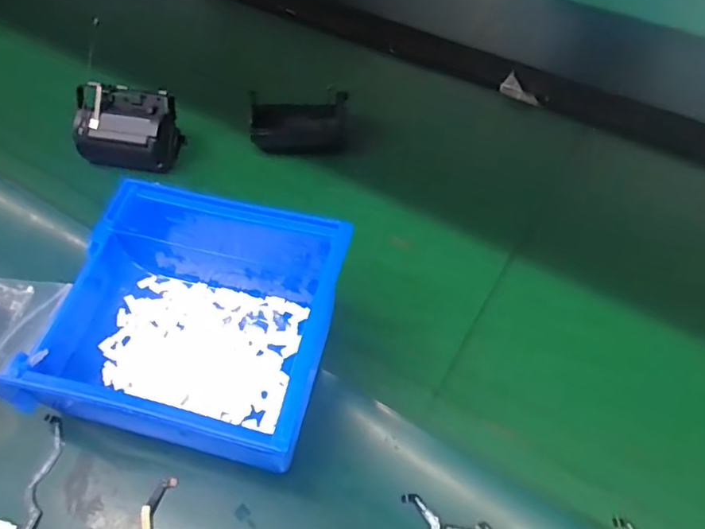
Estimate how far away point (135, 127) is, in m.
0.369
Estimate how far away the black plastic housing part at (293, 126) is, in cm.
40.5
